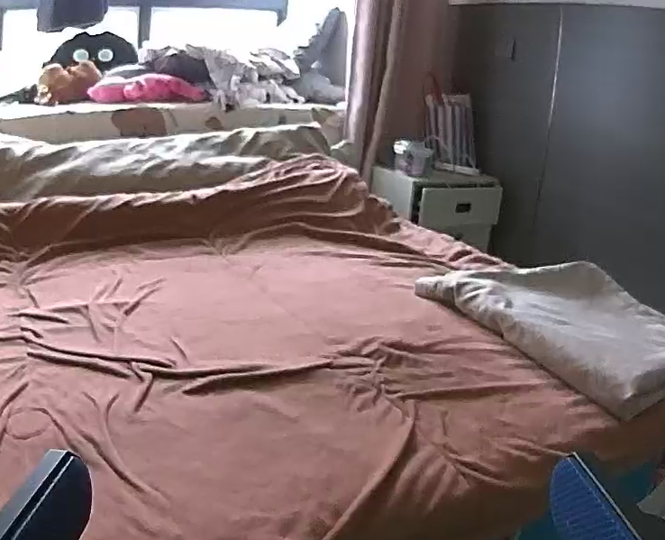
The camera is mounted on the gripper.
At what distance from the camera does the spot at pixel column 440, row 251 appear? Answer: 113 cm
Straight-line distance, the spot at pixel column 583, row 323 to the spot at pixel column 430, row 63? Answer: 162 cm
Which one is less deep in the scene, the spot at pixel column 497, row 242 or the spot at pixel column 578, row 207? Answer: the spot at pixel column 578, row 207
